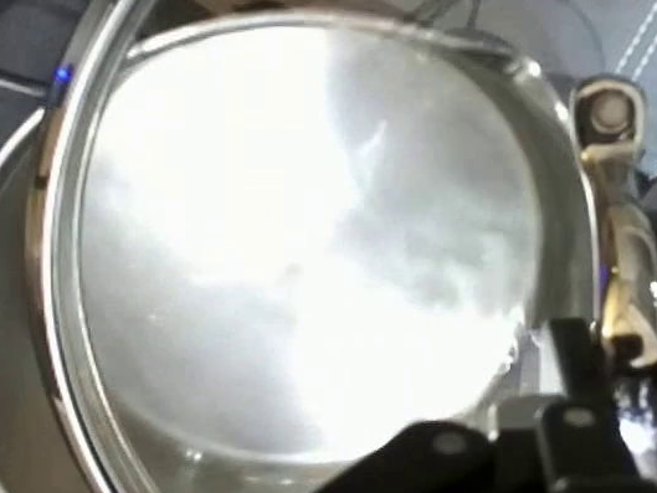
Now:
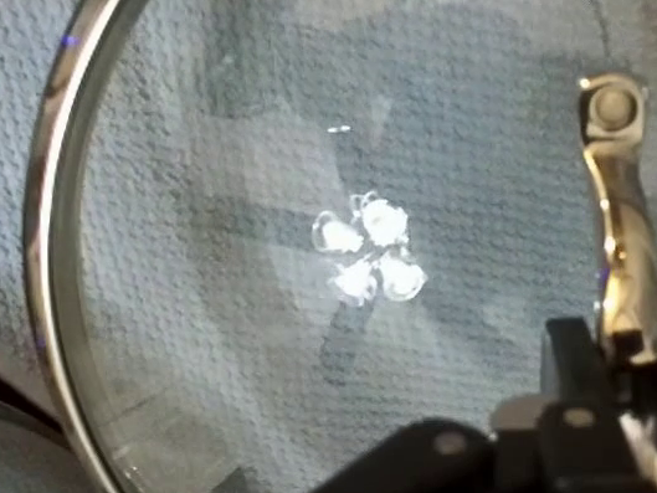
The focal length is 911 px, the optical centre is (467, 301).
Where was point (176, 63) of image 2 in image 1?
out of view
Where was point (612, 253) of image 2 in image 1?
moved
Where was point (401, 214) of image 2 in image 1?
out of view
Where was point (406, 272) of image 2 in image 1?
out of view
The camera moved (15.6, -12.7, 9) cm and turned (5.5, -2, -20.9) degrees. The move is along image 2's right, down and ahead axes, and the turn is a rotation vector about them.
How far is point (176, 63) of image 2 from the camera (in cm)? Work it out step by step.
Match in image 1: out of view, so can't triangulate
Estimated depth: about 26.8 cm
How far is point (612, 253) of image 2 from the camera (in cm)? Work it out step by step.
Match in image 1: it moved, so can't triangulate
Estimated depth: about 16.9 cm
